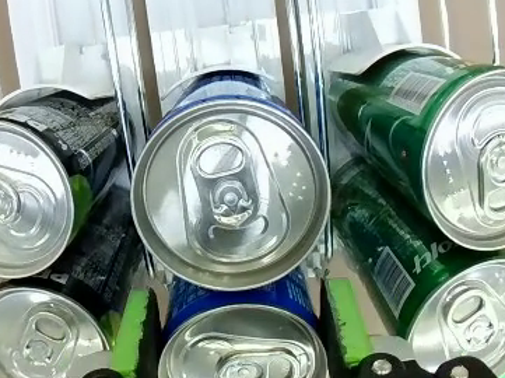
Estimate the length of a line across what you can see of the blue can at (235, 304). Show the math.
Real size ≈ 4.2 cm
Edges: (170, 310), (309, 298)
Size in pixels = √((309 - 170)² + (310 - 298)²) = 140 px
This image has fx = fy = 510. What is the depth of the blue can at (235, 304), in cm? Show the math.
Depth = focal length × real size / size in pixels = 510 × 4.2 / 140 = 15.3 cm
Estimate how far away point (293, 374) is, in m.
0.139
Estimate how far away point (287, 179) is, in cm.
12.8
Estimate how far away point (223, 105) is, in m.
0.126
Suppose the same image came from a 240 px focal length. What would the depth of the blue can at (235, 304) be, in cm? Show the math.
Depth = focal length × real size / size in pixels = 240 × 4.2 / 140 = 7.2 cm
